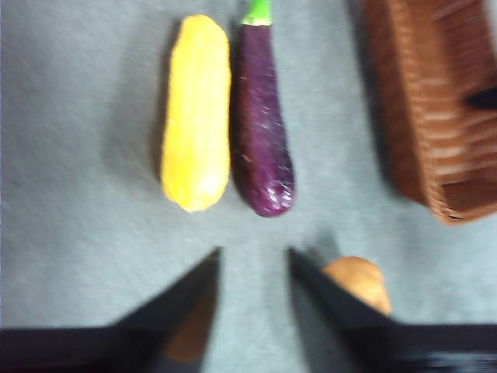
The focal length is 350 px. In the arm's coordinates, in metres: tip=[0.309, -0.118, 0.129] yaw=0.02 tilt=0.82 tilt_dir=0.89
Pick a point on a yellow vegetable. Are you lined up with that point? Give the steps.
Yellow vegetable: pixel (196, 113)
Spot straight below the gripper: (154, 264)
Error right in the picture ≈ 0.007 m
Error up in the picture ≈ 0.089 m
Picture right, in the arm's axes = (cos(yaw), sin(yaw)) = (cos(0.02), sin(0.02)) = (1.000, 0.020)
Picture up, in the arm's axes = (-sin(yaw), cos(yaw)) = (-0.020, 1.000)
Move = error right × picture right + error up × picture up = 0.007 × (1.000, 0.020) + 0.089 × (-0.020, 1.000) = (0.005, 0.089) m
New position = tip + move = (0.309, -0.118) + (0.005, 0.089) = (0.314, -0.029) m
Length of the move = √(0.005² + 0.089²) = 0.089 m
Lined up (within 0.02 m)? 0.089 ≥ 0.02, so no
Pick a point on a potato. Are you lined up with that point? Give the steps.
Potato: pixel (359, 282)
Spot straight below the gripper: (154, 264)
Error right in the picture ≈ 0.136 m
Error up in the picture ≈ -0.013 m
Picture right, in the arm's axes = (cos(yaw), sin(yaw)) = (cos(0.02), sin(0.02)) = (1.000, 0.020)
Picture up, in the arm's axes = (-sin(yaw), cos(yaw)) = (-0.020, 1.000)
Move = error right × picture right + error up × picture up = 0.136 × (1.000, 0.020) + (-0.013) × (-0.020, 1.000) = (0.136, -0.010) m
New position = tip + move = (0.309, -0.118) + (0.136, -0.010) = (0.445, -0.128) m
Length of the move = √(0.136² + (-0.010)²) = 0.136 m
Lined up (within 0.02 m)? 0.136 ≥ 0.02, so no
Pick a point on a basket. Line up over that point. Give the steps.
Basket: pixel (435, 102)
Spot straight below the gripper: (154, 264)
Error right in the picture ≈ 0.333 m
Error up in the picture ≈ 0.195 m
Picture right, in the arm's axes = (cos(yaw), sin(yaw)) = (cos(0.02), sin(0.02)) = (1.000, 0.020)
Picture up, in the arm's axes = (-sin(yaw), cos(yaw)) = (-0.020, 1.000)
Move = error right × picture right + error up × picture up = 0.333 × (1.000, 0.020) + 0.195 × (-0.020, 1.000) = (0.329, 0.202) m
New position = tip + move = (0.309, -0.118) + (0.329, 0.202) = (0.638, 0.084) m
Length of the move = √(0.329² + 0.202²) = 0.386 m
Lined up before moving (within 0.02 m)? 0.386 ≥ 0.02, so no
